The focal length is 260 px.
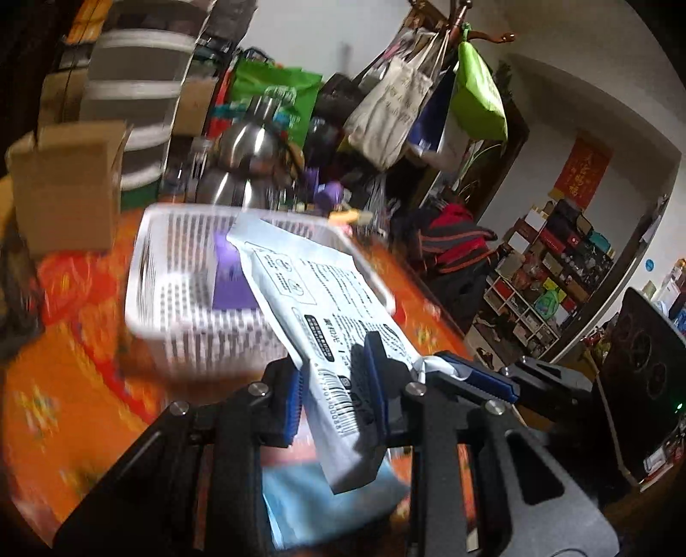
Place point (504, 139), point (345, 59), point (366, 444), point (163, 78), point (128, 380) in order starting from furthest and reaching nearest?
point (345, 59) → point (504, 139) → point (163, 78) → point (128, 380) → point (366, 444)

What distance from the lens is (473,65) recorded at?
55.6 cm

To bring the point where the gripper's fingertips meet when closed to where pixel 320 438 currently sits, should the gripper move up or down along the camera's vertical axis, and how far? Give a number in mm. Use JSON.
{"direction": "down", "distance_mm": 33}

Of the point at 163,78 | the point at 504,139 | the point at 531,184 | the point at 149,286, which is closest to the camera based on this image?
the point at 149,286

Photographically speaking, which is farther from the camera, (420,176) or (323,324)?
(420,176)

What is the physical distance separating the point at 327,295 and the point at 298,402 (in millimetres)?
73

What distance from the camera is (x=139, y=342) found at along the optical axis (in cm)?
26.0

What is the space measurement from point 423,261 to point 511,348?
211.9 centimetres

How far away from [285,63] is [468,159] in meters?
1.88

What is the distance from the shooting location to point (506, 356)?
6.689 ft

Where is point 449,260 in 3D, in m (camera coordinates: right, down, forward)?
(0.406, -0.039, 0.889)

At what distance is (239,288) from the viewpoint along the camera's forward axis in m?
0.32

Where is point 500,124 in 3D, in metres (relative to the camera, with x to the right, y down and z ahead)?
(0.545, -0.489, 0.648)

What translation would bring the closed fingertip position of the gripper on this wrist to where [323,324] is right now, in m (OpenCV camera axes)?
(-0.006, -0.008, 0.000)

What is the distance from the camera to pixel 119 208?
37.5cm

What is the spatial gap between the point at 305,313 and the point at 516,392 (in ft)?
0.42

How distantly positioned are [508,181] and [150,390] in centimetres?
366.4

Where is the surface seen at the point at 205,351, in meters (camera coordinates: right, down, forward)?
(-0.123, 0.076, 0.220)

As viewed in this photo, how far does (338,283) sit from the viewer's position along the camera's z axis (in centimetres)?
16.7

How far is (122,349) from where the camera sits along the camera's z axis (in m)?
0.24

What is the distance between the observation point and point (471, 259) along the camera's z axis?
840mm

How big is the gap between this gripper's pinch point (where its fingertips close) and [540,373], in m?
0.15

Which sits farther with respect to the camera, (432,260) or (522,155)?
(522,155)

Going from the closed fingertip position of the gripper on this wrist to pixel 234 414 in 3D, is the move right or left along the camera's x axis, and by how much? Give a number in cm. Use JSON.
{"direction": "left", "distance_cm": 3.2}

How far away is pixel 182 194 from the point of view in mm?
449

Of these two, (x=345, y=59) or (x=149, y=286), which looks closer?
(x=149, y=286)

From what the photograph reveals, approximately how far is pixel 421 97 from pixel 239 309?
0.84m
